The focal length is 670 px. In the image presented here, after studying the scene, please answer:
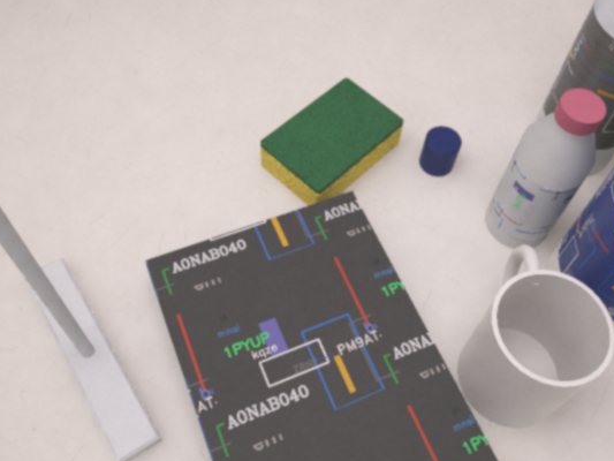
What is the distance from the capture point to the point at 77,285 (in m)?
0.51

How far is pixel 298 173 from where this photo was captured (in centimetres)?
53.4

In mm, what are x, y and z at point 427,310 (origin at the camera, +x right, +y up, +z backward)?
(93, -62, -515)

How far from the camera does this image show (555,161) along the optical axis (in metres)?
0.45

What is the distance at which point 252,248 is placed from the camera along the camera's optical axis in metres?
0.50

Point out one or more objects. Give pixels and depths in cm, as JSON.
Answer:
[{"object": "sponge", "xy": [331, 142], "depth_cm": 55.1}, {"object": "bottle", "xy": [546, 171], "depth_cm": 45.6}, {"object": "cylinder", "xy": [440, 151], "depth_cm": 55.0}, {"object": "mug", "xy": [539, 339], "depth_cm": 49.6}]

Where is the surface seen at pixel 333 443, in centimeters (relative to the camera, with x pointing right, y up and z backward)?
(1.7, -13.6, -43.3)

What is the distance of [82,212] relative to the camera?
0.55 meters

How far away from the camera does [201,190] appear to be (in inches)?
22.19

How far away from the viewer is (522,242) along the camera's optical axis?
534 mm

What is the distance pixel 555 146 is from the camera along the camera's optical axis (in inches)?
17.56

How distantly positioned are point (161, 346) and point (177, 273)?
5.4cm
